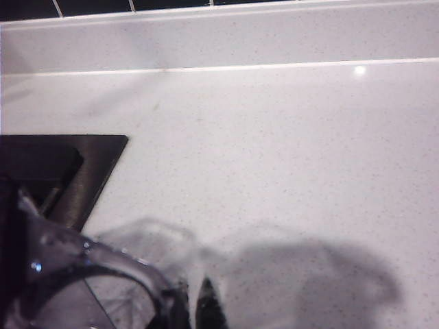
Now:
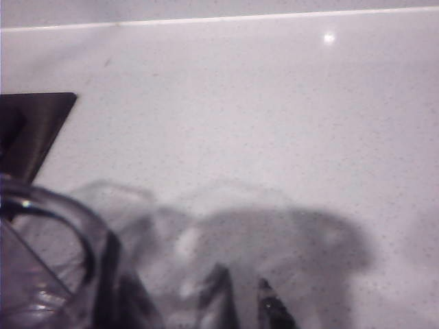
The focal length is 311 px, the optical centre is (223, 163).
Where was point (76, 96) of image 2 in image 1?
[128, 139]
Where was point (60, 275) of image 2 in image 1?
[108, 310]
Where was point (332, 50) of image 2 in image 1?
[369, 99]
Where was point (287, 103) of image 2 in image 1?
[324, 151]
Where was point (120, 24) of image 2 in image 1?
[167, 70]
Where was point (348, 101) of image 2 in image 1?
[386, 151]
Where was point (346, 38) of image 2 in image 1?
[382, 87]
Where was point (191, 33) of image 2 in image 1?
[232, 80]
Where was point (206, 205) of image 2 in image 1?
[246, 251]
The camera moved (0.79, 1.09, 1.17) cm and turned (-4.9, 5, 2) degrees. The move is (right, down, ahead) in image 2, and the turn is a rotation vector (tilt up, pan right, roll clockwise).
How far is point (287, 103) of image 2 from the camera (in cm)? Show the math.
In image 1: (324, 151)
Lens distortion: small
With the camera's turn undone = (324, 151) rotated by (4.9, -5, -2) degrees = (294, 122)
Shift in y = 122 - 103 = 19 px
Pixels from centre = 122 - 163 = -41 px
Depth = (focal length * move down - pixels from centre * move ahead) / shift = (311 * 1.09 - (-41) * 1.17) / 19 = (338.99 - (-47.97)) / 19 = 386.96 / 19 = 20.4 cm
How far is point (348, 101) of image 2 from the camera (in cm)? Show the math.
In image 1: (386, 151)
Lens distortion: small
With the camera's turn undone = (386, 151) rotated by (4.9, -5, -2) degrees = (353, 120)
Shift in y = 120 - 101 = 19 px
Pixels from centre = 120 - 163 = -43 px
Depth = (focal length * move down - pixels from centre * move ahead) / shift = (311 * 1.09 - (-43) * 1.17) / 19 = (338.99 - (-50.31)) / 19 = 389.3 / 19 = 20.5 cm
